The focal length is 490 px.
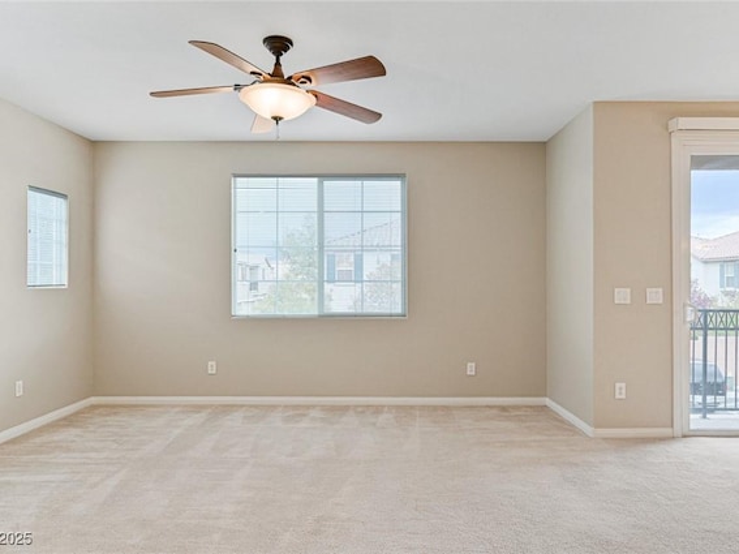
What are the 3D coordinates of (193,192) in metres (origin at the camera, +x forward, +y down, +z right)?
(4.87, -0.84, -1.73)

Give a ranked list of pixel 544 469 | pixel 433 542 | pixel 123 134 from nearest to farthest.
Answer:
pixel 433 542
pixel 544 469
pixel 123 134

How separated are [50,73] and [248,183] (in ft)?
6.20

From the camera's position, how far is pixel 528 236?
15.9ft

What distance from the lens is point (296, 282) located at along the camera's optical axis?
4853 millimetres

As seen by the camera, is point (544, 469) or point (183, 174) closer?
point (544, 469)

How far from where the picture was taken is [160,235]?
487 cm

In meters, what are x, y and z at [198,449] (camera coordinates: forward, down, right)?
(3.53, 1.23, -1.22)

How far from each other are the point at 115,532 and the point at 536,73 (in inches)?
141

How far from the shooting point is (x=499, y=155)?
4.82 m

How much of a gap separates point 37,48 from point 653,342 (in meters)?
4.65

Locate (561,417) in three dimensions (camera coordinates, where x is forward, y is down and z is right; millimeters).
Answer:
(4347, 1252, 1705)

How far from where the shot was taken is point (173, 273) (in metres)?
4.86

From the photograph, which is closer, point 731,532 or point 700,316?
point 731,532

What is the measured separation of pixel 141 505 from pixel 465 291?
3.27m

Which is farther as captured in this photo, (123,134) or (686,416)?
(123,134)

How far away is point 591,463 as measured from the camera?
10.6 ft

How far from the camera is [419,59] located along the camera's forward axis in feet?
9.95

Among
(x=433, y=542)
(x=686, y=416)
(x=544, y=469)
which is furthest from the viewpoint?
(x=686, y=416)

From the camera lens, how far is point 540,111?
397 cm

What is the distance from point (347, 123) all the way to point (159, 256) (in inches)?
89.5

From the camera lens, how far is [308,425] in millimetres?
4108

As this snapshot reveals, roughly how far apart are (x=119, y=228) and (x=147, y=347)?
47.3 inches
